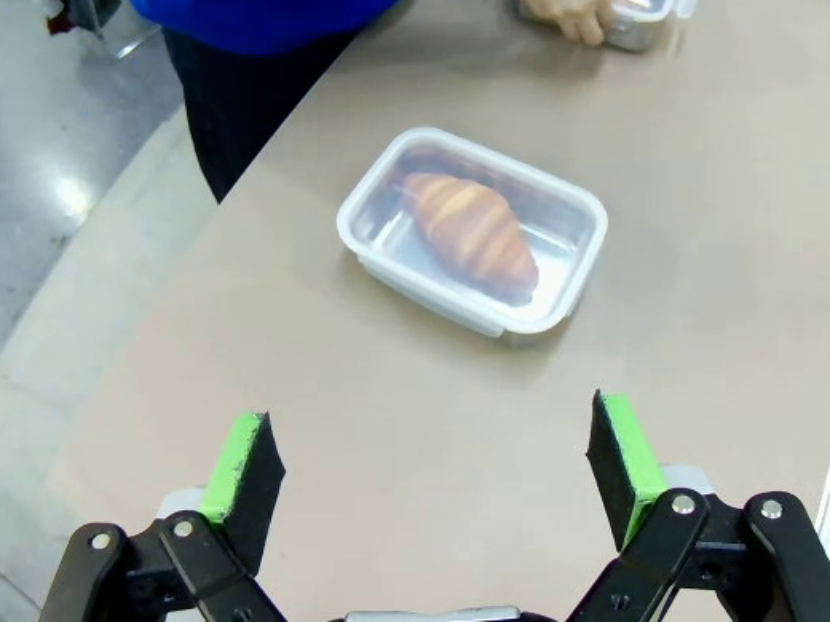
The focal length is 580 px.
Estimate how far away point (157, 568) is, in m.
0.086
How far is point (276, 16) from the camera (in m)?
0.569
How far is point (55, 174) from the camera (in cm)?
181.1
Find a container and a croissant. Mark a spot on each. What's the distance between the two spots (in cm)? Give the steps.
Container: pixel (564, 222), depth ≈ 48.0 cm
Croissant: pixel (468, 222), depth ≈ 45.4 cm
Offset across the image ≈ 8.4 cm
Depth offset = 48.0 − 45.4 = 2.6 cm
Total distance = √(offset across the image² + depth offset²) = √(8.4² + 2.6²) = 8.8 cm
